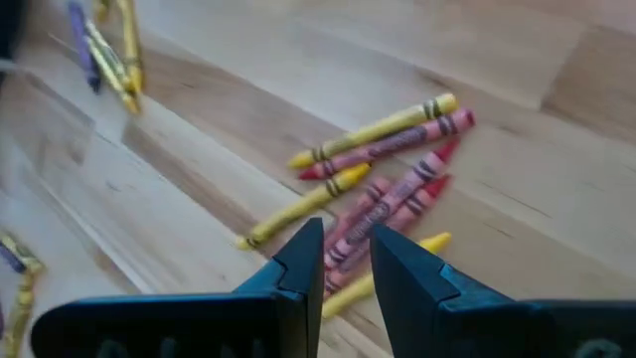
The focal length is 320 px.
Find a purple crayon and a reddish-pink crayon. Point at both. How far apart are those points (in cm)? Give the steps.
Purple crayon: at (78, 20), depth ≈ 28.0 cm
Reddish-pink crayon: at (451, 124), depth ≈ 14.8 cm
Gap in the image plane ≈ 29.7 cm
Depth gap = 28.0 - 14.8 = 13.2 cm
Total distance = sqrt(gap in the image plane^2 + depth gap^2) = sqrt(29.7^2 + 13.2^2) = 32.5 cm
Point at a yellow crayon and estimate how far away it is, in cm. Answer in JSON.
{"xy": [343, 182], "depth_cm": 16.9}
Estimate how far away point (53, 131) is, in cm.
30.1
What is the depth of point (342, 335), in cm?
17.1
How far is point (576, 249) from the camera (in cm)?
12.8
